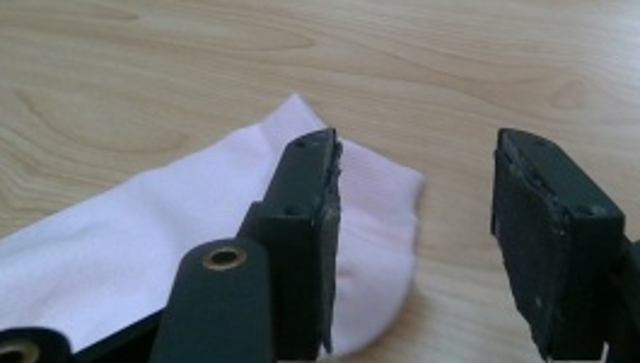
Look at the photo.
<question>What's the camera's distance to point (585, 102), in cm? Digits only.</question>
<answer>16.9</answer>
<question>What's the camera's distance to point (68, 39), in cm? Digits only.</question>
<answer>26.4</answer>
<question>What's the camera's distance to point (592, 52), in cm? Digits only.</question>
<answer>18.1</answer>
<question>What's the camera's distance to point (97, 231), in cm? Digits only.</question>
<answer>17.8</answer>
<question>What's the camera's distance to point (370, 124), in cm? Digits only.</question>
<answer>18.7</answer>
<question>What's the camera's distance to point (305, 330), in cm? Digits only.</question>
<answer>8.4</answer>
